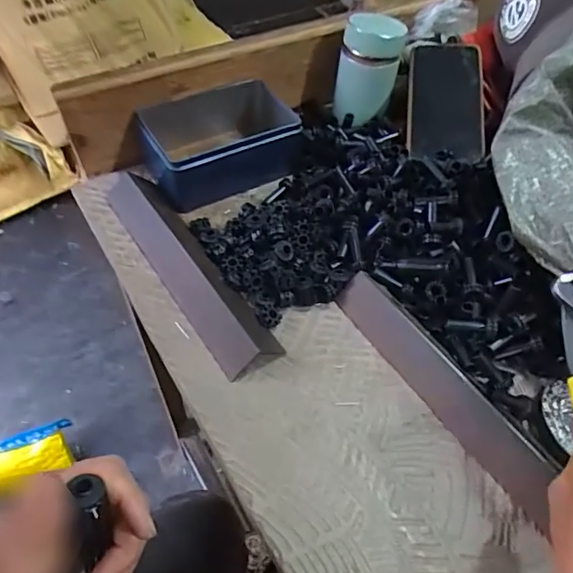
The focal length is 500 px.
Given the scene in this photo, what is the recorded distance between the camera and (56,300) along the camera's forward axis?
148.4 centimetres

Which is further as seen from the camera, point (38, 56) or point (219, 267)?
point (38, 56)

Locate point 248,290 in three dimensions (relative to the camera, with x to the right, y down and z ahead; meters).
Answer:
(-0.033, 0.003, 0.429)

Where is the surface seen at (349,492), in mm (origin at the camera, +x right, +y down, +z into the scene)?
(43, 140, 338)

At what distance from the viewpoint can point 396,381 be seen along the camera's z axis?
15.50 inches

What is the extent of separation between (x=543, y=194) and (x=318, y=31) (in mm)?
314

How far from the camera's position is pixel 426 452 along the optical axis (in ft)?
1.177

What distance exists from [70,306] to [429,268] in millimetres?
1301

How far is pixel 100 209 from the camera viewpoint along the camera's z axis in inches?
19.74

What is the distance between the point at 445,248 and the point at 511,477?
0.617 feet

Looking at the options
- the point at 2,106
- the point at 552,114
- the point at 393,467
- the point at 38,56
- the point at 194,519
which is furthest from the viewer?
the point at 2,106

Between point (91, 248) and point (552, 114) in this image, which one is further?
point (91, 248)

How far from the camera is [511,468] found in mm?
354

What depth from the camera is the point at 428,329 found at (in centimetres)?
41.5

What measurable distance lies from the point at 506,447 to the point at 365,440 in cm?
10.0

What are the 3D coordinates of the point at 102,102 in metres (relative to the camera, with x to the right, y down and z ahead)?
(-0.177, -0.177, 0.480)

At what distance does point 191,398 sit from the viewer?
0.375 meters

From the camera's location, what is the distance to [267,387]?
38.8 centimetres

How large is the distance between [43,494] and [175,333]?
0.178m

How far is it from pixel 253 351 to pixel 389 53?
0.381 metres

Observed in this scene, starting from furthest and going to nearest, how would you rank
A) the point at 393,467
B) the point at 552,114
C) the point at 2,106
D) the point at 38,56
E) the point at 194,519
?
the point at 2,106 > the point at 38,56 > the point at 194,519 > the point at 552,114 > the point at 393,467

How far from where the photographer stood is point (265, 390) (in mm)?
386
